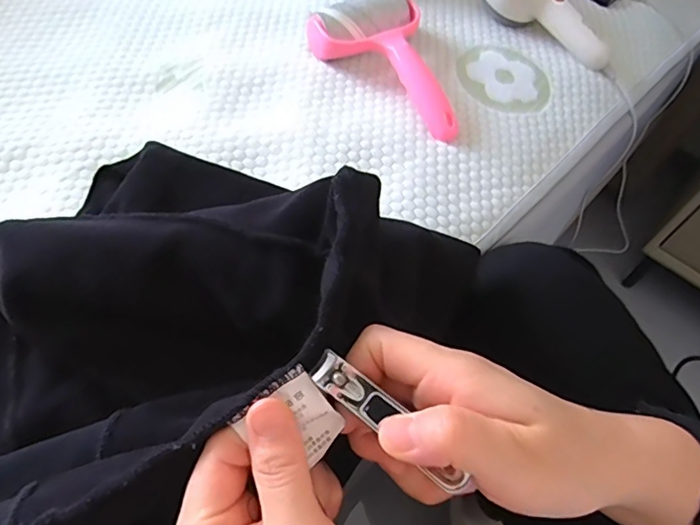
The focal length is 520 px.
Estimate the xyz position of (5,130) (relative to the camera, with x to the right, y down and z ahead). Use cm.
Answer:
(-31.2, -11.8, 48.3)

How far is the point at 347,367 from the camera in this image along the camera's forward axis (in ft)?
0.684

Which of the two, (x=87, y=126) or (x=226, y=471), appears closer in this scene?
(x=226, y=471)

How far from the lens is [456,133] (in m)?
0.508

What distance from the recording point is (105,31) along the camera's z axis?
57.4 centimetres

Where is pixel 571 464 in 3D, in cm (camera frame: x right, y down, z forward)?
(8.5, 7.8, 19.7)

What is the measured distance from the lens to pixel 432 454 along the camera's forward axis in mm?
188

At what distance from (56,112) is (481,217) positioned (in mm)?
408

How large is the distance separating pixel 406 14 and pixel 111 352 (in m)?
0.459

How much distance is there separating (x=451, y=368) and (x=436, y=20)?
0.523m

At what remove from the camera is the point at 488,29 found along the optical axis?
61.4 cm

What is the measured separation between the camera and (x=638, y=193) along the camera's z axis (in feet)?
3.879

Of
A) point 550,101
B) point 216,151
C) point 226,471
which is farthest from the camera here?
point 550,101

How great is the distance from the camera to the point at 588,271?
43.7 cm

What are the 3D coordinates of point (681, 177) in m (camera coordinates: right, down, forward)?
(0.710, -0.181, 1.109)

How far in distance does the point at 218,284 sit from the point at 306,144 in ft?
0.736

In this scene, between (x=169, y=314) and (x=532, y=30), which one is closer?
(x=169, y=314)

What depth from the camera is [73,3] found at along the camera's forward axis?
600 mm

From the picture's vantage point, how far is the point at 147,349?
31.6 centimetres

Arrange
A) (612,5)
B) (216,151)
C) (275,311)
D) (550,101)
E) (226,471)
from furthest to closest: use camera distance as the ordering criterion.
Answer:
(612,5)
(550,101)
(216,151)
(275,311)
(226,471)

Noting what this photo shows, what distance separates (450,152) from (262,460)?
0.381 metres

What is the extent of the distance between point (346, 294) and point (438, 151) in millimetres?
308

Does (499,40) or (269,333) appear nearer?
(269,333)
